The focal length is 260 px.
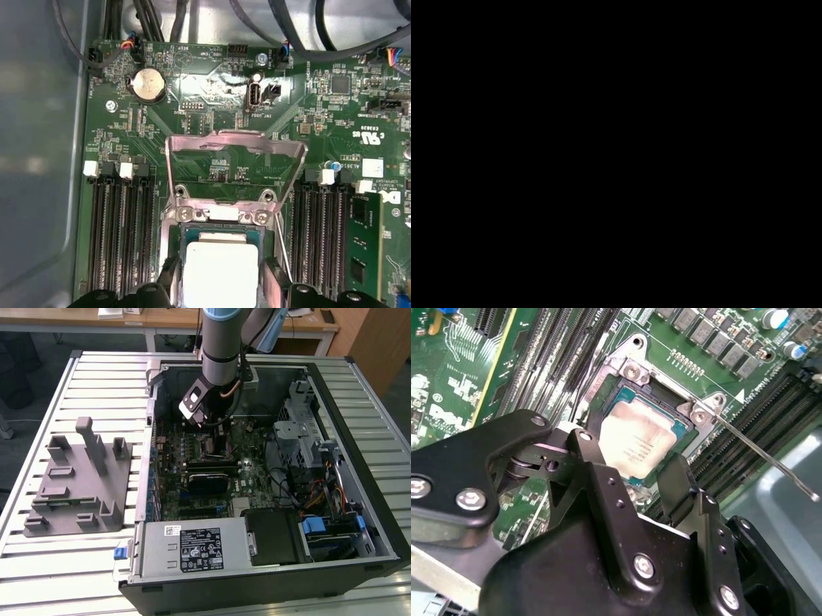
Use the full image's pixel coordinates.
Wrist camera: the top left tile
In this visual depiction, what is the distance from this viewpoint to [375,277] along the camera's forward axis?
0.434ft

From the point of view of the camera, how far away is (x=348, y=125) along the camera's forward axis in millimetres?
168

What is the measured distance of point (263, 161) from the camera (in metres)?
0.17

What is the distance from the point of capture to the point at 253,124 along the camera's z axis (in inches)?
6.61

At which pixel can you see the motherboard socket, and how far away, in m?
(177, 249), 0.161 m

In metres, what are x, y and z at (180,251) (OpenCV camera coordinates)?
(-0.015, 0.059, 0.159)

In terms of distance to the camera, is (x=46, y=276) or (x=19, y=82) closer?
(x=19, y=82)

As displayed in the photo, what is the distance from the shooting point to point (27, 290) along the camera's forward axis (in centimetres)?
12.3

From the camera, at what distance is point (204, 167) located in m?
0.17

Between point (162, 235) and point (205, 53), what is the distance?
0.12m

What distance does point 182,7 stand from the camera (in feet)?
0.61

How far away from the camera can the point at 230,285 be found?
0.15 meters

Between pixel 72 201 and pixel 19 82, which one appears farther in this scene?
pixel 72 201

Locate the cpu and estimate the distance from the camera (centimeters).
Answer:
(220,274), 15.1 centimeters

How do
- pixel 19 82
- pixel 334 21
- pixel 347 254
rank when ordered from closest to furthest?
pixel 19 82, pixel 347 254, pixel 334 21

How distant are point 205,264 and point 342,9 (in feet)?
0.64

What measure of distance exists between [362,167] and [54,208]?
185 mm

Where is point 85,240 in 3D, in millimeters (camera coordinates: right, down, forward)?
(-74, 53, 160)

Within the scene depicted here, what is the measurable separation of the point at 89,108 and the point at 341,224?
173 millimetres
